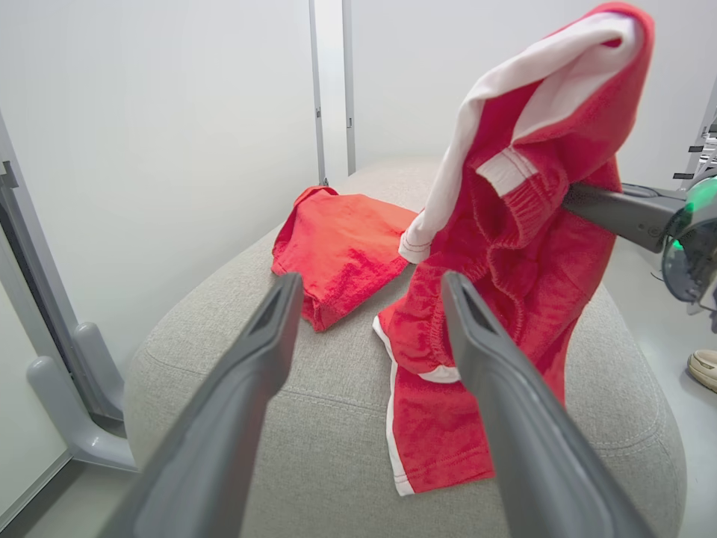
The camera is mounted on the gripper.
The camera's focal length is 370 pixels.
<question>Let me know the depth of the grey seat seen at (328, 438). Use a full sentence.</question>
<answer>From where the picture was taken, the grey seat seen at (328, 438) is about 30.8cm away.</answer>
<question>closer to camera: point (668, 85) or point (580, 88)? Use a full sentence.</question>
<answer>Out of point (668, 85) and point (580, 88), closest to the camera is point (580, 88).</answer>
<question>For this image, determine the depth of point (85, 106). Use a full sentence.</question>
<answer>From the viewpoint of this photo, point (85, 106) is 55.4cm away.</answer>
<question>Work out which of point (126, 357) and point (66, 300) is closer to the camera. Use a full sentence.</question>
<answer>Comparing point (126, 357) and point (66, 300), the smaller distance from the camera belongs to point (66, 300).</answer>
<question>Which is farther from the spot the photo was taken from, point (148, 279) or point (427, 24)? Use a full sentence.</question>
<answer>In terms of distance to the camera, between point (148, 279) and point (427, 24) the larger belongs to point (427, 24).</answer>
